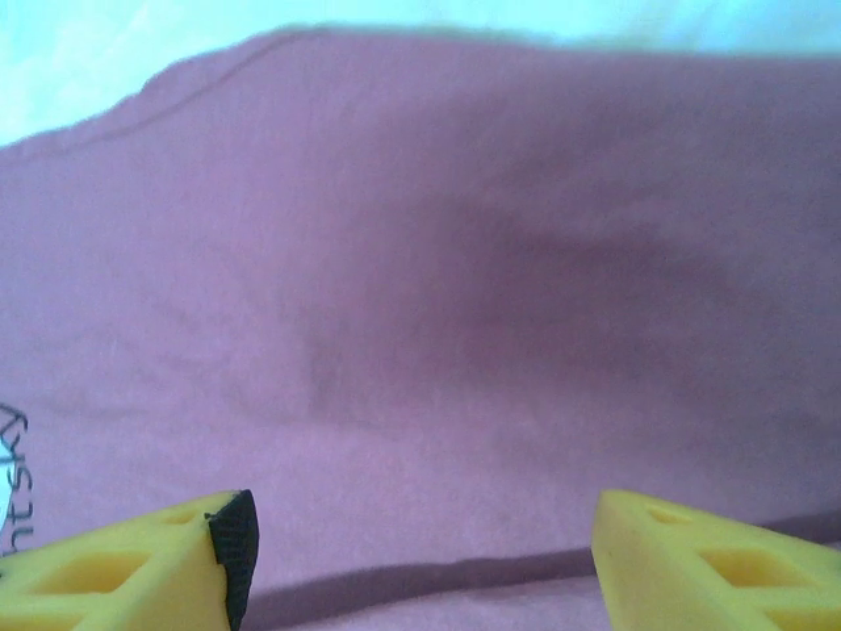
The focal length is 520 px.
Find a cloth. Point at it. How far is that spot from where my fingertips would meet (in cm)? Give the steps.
Where the fingertips would meet: pixel (424, 516), depth: about 9.3 cm
Cloth: pixel (425, 292), depth: about 15.2 cm
Forward = object depth - fingertip depth = 15.2 - 9.3 = 5.9 cm
Right of the fingertips: about 0.1 cm
Down from the fingertips: about -4.4 cm
Straight-line distance = sqrt(forward^2 + right^2 + down^2) = sqrt(5.9^2 + 0.1^2 + (-4.4)^2) = 7.4 cm
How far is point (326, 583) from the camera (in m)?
0.157
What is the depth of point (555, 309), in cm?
13.8
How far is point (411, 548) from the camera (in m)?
0.148
